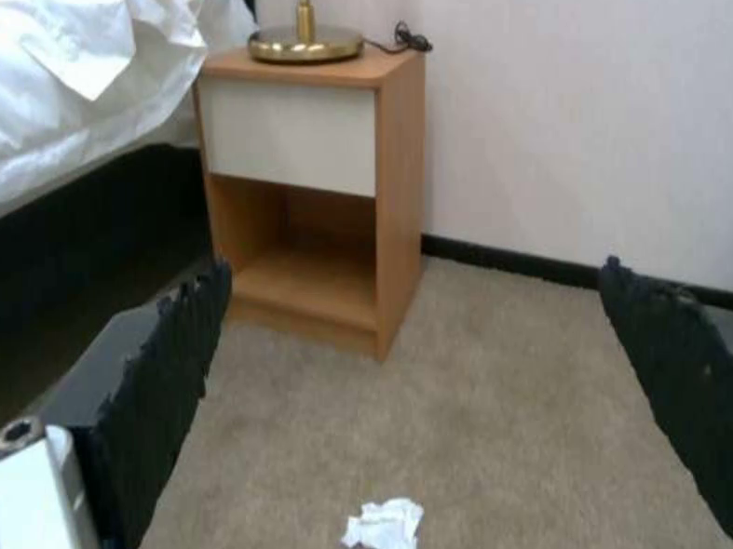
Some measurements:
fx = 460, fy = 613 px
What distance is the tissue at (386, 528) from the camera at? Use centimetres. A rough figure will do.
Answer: 66 cm
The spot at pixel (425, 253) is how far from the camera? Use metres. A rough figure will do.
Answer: 1.24 m
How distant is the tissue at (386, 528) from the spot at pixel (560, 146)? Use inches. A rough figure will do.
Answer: 29 in
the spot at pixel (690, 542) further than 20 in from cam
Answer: yes
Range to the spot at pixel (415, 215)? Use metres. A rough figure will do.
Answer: 1.06 m
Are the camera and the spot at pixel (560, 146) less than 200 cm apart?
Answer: yes
